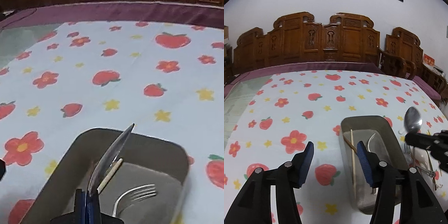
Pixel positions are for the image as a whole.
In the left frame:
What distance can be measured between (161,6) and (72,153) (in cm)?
100.9

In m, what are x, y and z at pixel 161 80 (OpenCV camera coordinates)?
(0.085, -0.054, 0.404)

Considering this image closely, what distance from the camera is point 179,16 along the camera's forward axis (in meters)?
0.929

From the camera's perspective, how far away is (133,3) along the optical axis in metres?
1.154

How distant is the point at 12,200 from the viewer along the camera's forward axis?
0.267 metres

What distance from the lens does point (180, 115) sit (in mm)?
334

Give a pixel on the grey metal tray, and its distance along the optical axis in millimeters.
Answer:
(170, 148), 231 millimeters

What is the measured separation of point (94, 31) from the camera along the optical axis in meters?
0.635

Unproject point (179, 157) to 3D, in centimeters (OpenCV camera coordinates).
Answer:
(6.7, 4.3, 22.7)

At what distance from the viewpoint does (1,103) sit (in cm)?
44.5

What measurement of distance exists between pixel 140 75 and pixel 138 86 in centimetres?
3.6

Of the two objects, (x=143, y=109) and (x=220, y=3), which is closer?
(x=143, y=109)

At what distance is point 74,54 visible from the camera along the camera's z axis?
0.544 m

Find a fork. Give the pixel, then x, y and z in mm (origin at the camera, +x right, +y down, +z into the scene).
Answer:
(136, 192), at (28, 87, 251)

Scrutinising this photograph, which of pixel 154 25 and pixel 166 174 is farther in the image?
pixel 154 25

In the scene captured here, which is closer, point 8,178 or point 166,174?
point 166,174

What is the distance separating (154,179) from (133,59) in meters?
0.283

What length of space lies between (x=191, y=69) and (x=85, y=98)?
7.81 inches

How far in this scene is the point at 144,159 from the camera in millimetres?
265
